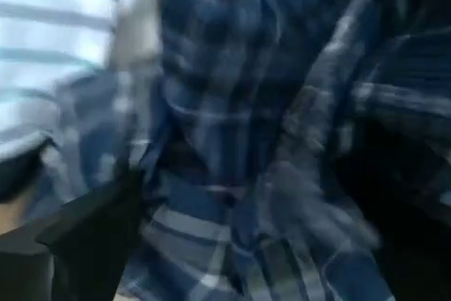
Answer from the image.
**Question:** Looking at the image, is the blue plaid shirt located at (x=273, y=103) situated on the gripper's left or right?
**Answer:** Right for the blue plaid shirt located at (x=273, y=103).

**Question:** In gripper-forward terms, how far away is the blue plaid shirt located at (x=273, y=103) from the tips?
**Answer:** Something like 17 millimetres.

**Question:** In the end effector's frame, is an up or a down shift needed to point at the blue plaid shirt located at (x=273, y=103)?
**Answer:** Shift up.

